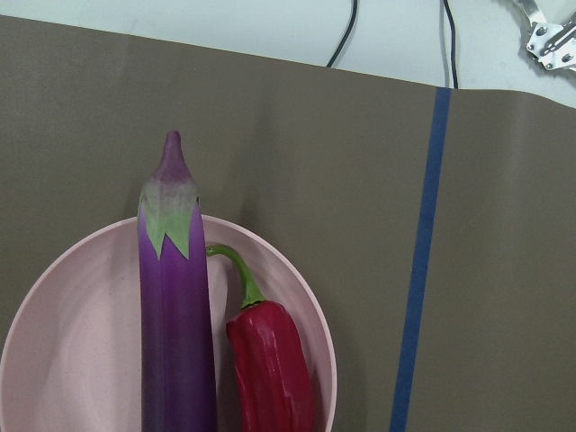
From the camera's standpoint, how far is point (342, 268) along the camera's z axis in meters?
0.280

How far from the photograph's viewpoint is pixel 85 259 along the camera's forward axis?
10.22 inches

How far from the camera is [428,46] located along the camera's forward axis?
404 millimetres

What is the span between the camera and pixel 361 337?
273 mm

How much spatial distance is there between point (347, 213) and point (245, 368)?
121mm

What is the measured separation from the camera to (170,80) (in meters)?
0.302

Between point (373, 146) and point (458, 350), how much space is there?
147 millimetres

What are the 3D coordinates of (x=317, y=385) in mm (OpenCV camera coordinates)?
(18, 102, 253)

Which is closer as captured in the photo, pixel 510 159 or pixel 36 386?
pixel 36 386

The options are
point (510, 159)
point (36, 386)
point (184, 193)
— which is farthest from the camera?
point (510, 159)

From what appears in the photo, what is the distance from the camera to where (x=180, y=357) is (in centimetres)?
21.8

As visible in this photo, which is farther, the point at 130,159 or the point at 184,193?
the point at 130,159

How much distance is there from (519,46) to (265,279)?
1.122ft

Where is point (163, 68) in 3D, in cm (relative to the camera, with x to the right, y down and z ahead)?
(-9.0, -10.8, 30.3)

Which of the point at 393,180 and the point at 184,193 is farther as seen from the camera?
the point at 393,180

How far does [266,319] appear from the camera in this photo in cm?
23.5

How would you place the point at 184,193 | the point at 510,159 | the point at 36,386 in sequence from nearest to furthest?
the point at 184,193, the point at 36,386, the point at 510,159

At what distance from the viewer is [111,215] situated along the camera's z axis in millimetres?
288

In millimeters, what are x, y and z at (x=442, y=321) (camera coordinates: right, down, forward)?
(101, 68, 274)

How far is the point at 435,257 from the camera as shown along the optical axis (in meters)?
0.280

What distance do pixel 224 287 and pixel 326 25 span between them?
0.283 metres

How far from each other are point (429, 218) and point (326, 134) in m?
0.092

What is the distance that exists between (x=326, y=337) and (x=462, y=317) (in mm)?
97
